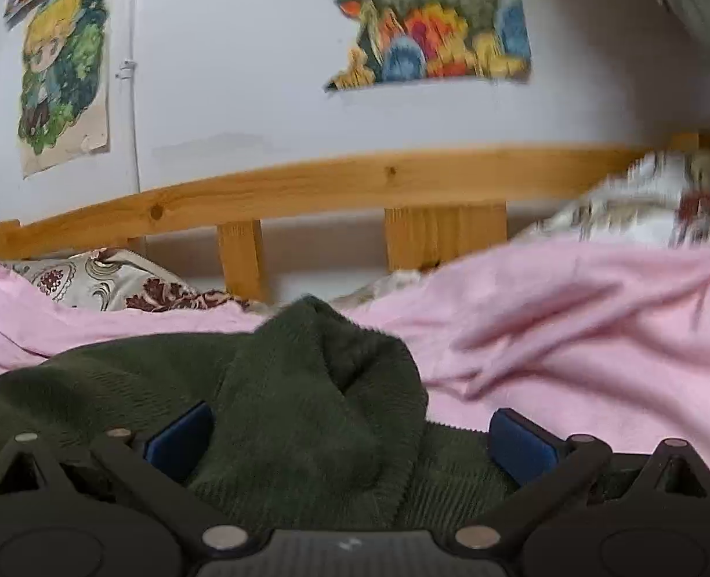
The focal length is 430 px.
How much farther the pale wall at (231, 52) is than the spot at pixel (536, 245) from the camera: 8.2 in.
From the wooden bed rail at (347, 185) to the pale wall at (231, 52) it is 10.3 in.
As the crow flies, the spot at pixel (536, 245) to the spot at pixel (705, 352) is 6.0 in.
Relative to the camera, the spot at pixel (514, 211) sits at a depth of 15.5 in.
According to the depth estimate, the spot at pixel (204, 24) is 18.6 in from the camera.
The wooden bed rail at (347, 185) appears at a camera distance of 16.3 in.
